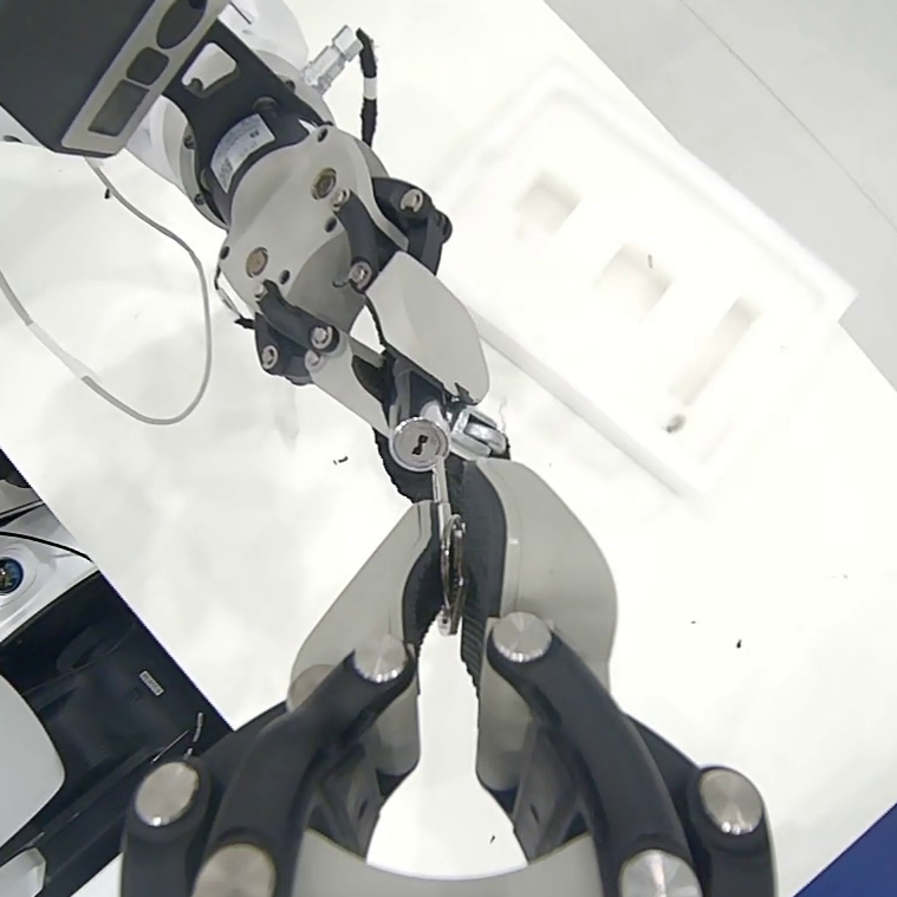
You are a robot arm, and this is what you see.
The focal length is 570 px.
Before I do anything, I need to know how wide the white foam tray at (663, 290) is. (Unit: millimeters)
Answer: Approximately 219 mm.
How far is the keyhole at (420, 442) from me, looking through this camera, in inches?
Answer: Approximately 7.1 in.
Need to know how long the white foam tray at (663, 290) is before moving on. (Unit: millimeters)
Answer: Approximately 325 mm.
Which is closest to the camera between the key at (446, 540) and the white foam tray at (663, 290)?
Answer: The key.
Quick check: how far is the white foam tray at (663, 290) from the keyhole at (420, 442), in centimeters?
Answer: Approximately 34.7 cm.
